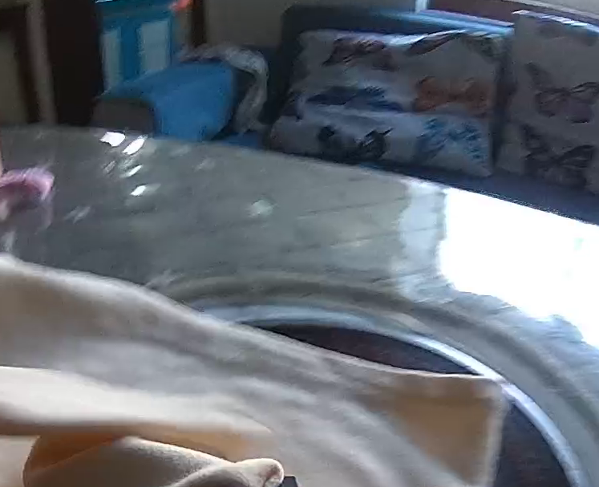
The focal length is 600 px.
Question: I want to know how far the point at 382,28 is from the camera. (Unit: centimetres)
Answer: 179.3 cm

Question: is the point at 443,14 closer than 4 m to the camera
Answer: yes

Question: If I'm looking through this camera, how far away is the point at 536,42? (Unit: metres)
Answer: 1.532 m

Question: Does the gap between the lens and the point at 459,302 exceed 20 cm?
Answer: yes

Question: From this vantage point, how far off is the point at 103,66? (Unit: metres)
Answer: 2.786 m

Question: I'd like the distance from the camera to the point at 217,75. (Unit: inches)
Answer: 64.5 in

